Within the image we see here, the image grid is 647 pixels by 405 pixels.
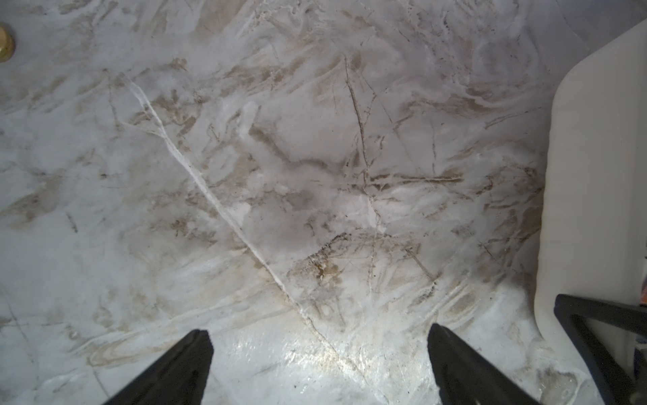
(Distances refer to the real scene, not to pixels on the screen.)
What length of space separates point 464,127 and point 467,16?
9.4 cm

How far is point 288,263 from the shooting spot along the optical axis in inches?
7.23

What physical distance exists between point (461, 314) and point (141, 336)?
0.256 meters

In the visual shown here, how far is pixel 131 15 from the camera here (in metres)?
0.190

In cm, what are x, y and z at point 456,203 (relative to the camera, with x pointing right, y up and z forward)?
(11.5, 0.6, 19.1)

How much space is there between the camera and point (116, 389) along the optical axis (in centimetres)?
17.5

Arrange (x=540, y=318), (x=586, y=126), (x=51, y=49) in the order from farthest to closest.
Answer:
(x=51, y=49) > (x=540, y=318) > (x=586, y=126)

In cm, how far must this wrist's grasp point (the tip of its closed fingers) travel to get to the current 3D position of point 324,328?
9.5

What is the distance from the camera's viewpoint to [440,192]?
19.1cm

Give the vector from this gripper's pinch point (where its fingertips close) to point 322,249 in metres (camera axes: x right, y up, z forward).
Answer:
(0.002, 0.021, 0.090)

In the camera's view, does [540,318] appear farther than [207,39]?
No

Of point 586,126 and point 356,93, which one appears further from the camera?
point 356,93

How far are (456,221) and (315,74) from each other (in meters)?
0.166

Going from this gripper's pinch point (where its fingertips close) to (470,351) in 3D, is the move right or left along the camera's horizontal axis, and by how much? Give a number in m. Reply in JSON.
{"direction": "right", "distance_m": 0.052}

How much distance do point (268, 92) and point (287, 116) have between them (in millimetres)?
25

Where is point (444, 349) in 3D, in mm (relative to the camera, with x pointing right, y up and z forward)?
(45, -46, 82)

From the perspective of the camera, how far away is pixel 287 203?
0.186 metres

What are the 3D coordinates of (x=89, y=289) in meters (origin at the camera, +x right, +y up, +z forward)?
(-0.181, -0.057, 0.178)

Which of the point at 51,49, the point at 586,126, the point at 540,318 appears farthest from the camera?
the point at 51,49

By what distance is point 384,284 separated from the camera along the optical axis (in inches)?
7.30

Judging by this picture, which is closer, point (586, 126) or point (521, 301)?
point (586, 126)

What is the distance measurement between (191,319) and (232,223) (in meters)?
0.077

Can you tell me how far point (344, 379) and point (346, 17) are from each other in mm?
282

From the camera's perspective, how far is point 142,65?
0.188 metres

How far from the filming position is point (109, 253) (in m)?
0.180

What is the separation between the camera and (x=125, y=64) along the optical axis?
0.616 ft

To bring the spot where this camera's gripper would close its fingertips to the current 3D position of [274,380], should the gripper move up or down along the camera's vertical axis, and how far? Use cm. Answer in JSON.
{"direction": "down", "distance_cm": 7.4}
